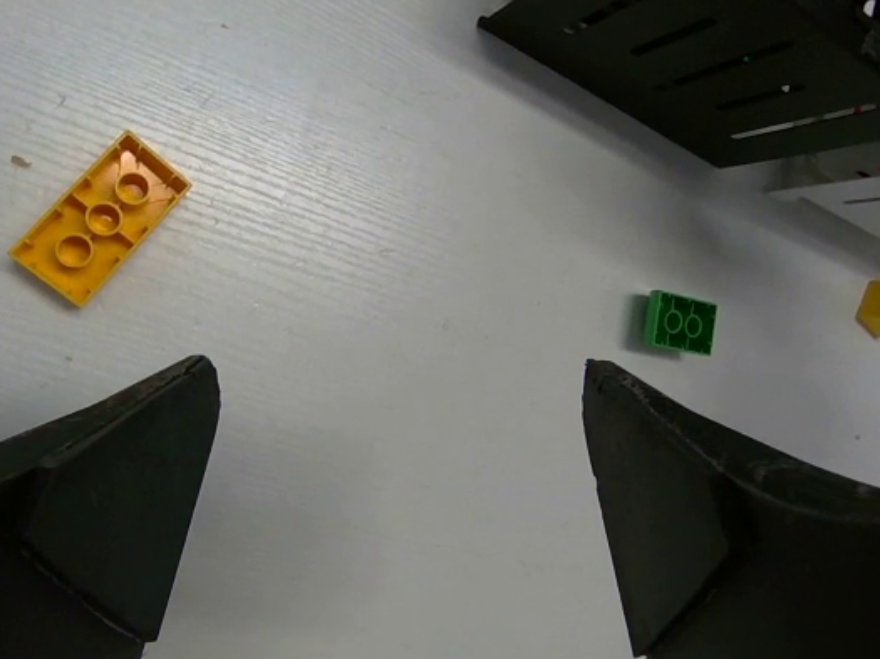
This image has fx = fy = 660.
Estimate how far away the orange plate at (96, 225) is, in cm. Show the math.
Real span ≈ 6.4 cm
Edge pixels: (44, 280), (159, 156)
Span in the image = √((159 − 44)² + (280 − 156)²) = 169 px
Depth = focal length × real span / span in the image = 660 × 6.4 / 169 = 25.0 cm
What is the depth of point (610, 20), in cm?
30.0
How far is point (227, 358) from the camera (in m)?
0.291
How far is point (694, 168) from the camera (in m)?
0.409
